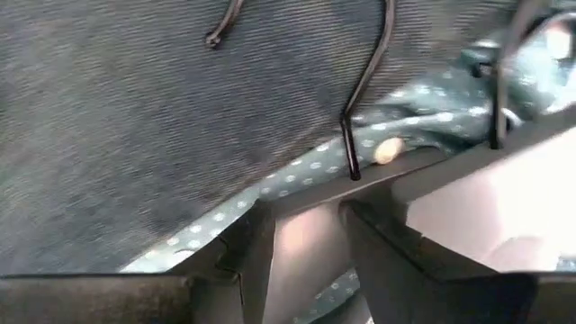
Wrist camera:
Q: Which one is deeper in the image, the point at 105,69 or the point at 454,127?
A: the point at 454,127
Q: How far away from the viewer does the point at 229,171 sit? Round it.
A: 10 centimetres
Q: From the camera, how far is the point at 242,75? Round it.
A: 8 centimetres
Q: So is the point at 103,182 further from the camera than 4.6 centimetres, would you say?
A: yes
